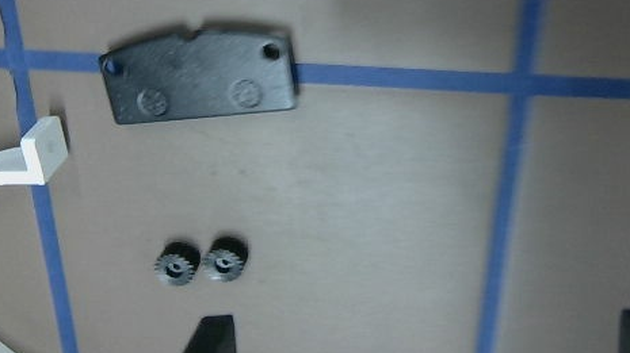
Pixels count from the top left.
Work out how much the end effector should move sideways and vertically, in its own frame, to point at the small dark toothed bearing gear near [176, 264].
left: 119 millimetres and down: 49 millimetres
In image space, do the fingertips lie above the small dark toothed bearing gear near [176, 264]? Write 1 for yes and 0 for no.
0
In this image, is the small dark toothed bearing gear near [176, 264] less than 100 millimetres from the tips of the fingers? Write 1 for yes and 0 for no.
0
